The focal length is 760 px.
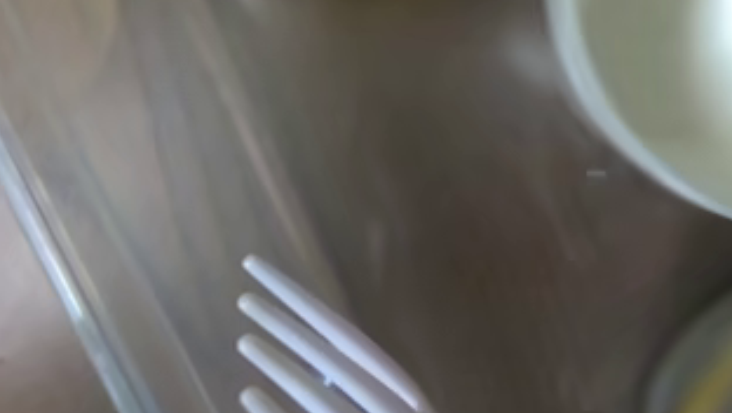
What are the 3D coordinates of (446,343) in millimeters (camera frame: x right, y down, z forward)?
(22, 37, 204)

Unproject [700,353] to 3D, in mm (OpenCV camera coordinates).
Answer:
(91, 40, 197)

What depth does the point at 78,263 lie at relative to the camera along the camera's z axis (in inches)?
8.42

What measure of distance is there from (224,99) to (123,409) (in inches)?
3.54

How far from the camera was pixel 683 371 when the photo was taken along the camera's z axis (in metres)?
0.198

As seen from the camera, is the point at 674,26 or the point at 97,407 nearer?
the point at 674,26

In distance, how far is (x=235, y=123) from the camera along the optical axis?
8.07 inches

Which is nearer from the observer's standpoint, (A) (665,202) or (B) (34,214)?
(A) (665,202)

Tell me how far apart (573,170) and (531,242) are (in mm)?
22

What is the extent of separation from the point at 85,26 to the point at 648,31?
146mm

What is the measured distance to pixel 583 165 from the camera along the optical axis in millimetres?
196

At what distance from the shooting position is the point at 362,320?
0.676 ft

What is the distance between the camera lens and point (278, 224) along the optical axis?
0.206 m

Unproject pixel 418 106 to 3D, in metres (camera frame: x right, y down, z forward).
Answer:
(0.014, -0.026, 0.199)

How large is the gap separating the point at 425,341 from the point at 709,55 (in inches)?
4.13

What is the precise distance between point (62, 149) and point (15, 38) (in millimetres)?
31

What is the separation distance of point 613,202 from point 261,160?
93 millimetres

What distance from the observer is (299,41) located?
0.201 meters

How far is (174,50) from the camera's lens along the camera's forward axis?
20.5 centimetres

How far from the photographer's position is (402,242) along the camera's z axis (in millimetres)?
203
